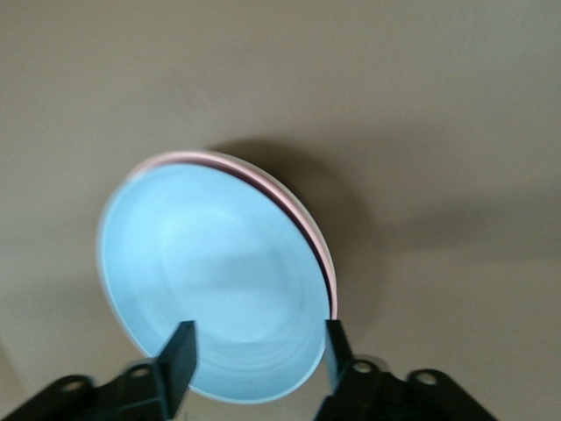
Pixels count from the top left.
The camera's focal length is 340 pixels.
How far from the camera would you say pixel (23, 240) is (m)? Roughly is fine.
Approximately 0.36 meters
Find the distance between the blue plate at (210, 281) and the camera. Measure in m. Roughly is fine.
Approximately 0.27 meters
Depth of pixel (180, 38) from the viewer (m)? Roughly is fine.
Approximately 0.24 meters
